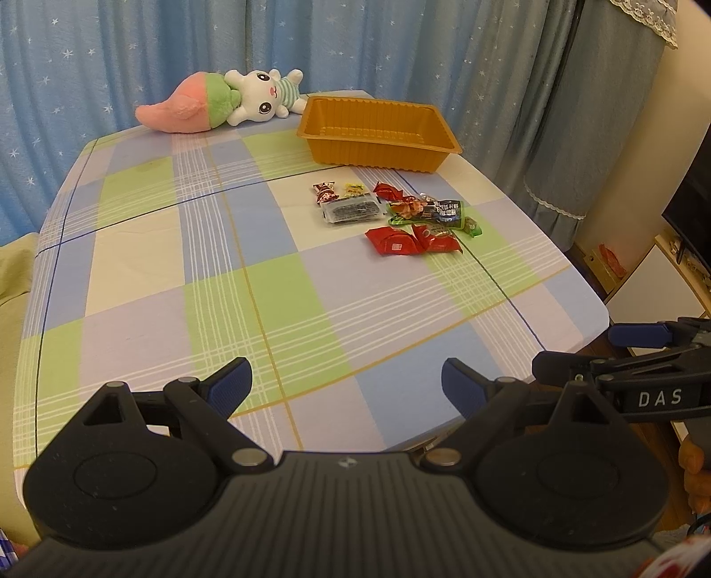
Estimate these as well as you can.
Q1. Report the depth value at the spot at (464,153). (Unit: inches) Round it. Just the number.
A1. 55

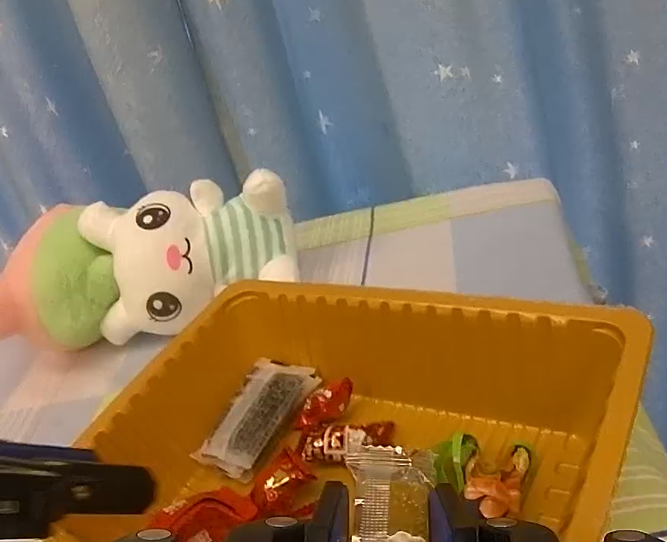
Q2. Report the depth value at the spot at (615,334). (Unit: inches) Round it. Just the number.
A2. 9

